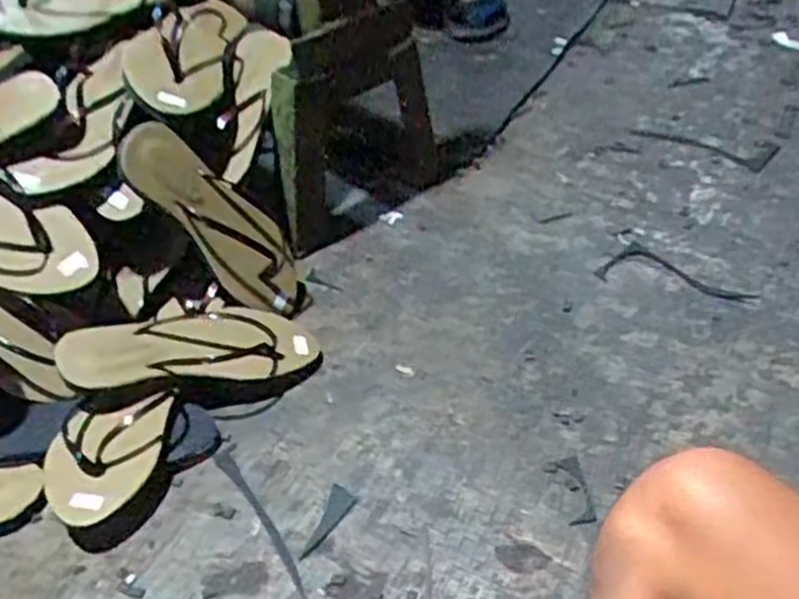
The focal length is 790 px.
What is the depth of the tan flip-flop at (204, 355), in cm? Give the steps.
Endpoints: (53, 360), (319, 345)
True size ≈ 26.6 cm
Apparent size = √((319 - 53)² + (360 - 345)²) = 266 px
Distance = focal length · true size / apparent size = 790 · 26.6 / 266 = 79.0 cm
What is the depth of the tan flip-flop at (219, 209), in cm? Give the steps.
Endpoints: (133, 127), (298, 309)
True size ≈ 26.0 cm
Apparent size = √((298 - 133)² + (309 - 127)²) = 246 px
Distance = focal length · true size / apparent size = 790 · 26.0 / 246 = 83.5 cm
